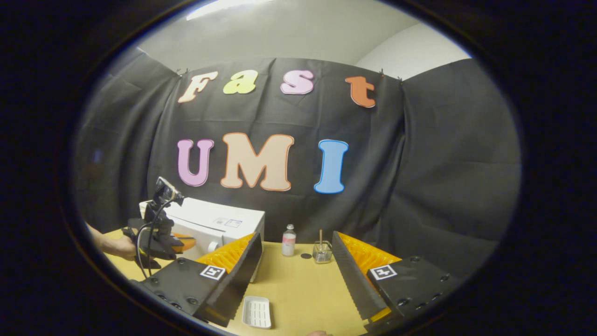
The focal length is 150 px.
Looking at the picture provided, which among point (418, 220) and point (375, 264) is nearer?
point (375, 264)

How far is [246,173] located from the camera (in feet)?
2.434

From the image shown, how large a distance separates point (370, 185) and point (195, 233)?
0.859 meters

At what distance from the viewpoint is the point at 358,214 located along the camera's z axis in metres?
0.783

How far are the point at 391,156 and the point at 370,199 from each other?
0.323m

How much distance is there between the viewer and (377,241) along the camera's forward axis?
76.7 cm

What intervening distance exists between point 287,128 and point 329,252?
29.00 inches

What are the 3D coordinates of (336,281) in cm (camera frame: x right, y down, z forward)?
(15.3, 50.9, 43.4)

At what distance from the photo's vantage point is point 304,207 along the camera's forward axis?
0.761 metres

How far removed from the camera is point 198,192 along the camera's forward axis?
2.327 ft

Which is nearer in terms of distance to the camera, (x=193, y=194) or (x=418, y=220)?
(x=418, y=220)

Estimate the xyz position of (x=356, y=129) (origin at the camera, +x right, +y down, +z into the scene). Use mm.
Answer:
(325, -275, 782)

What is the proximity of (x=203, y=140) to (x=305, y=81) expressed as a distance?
736 mm

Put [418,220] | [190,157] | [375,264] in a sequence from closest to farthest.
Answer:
1. [375,264]
2. [418,220]
3. [190,157]

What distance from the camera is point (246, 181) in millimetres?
742

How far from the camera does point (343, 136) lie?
77.8cm

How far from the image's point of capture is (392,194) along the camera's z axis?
0.765 metres

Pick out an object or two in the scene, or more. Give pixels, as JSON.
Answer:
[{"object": "small white ribbed tray", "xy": [257, 311]}, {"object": "yellow wooden table", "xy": [298, 284]}]
